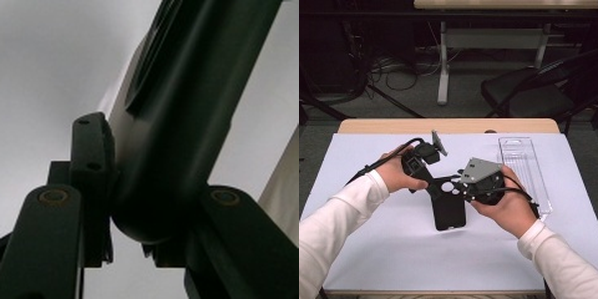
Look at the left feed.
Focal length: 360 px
Input: From the camera's point of view, which is nearer: the case at pixel (193, 112) or point (286, 86)?
Output: the case at pixel (193, 112)
Input: What distance separates point (2, 53) from the camera?
Output: about 20.1 cm
Input: Give me the range from the camera to point (219, 101).
Output: about 7.5 cm
Input: What's the depth of point (197, 92) in this frame?
Output: about 7.4 cm
Input: what is distance of point (217, 248) to the camera
Output: about 6.9 cm
Input: camera to point (28, 219) distance pls
Output: about 6.8 cm
Input: Camera distance of point (262, 212)?
Output: about 7.8 cm
